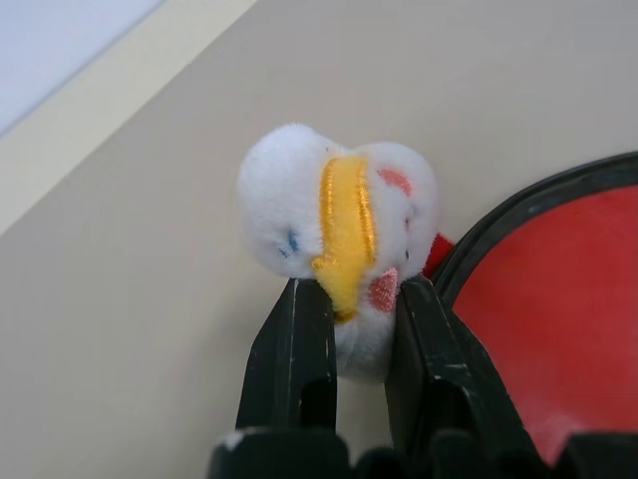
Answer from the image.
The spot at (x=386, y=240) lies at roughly 2.9 in from the camera.
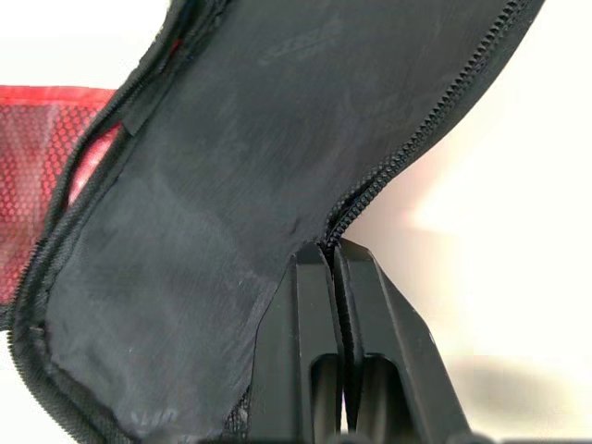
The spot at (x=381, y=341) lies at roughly 2.4 in from the camera.
